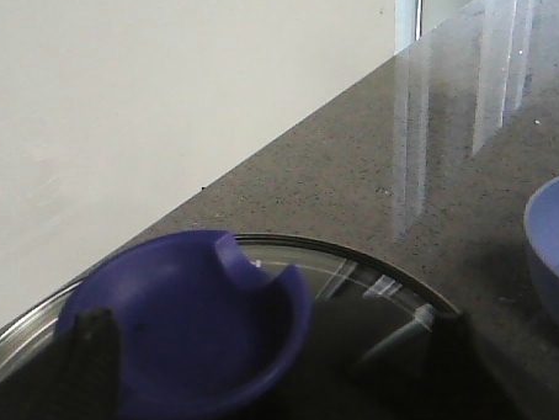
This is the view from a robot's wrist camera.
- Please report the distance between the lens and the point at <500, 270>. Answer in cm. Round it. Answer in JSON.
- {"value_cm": 43}
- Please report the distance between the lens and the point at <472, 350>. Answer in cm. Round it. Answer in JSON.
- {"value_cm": 9}
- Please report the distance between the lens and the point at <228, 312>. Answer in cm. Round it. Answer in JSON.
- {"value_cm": 16}
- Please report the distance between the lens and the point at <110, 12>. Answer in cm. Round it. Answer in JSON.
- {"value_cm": 41}
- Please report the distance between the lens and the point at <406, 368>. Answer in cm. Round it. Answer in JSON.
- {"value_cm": 20}
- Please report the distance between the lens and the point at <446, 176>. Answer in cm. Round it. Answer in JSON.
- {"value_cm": 53}
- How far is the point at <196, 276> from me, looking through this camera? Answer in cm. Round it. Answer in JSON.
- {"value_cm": 17}
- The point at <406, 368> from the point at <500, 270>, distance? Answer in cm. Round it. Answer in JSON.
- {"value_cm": 26}
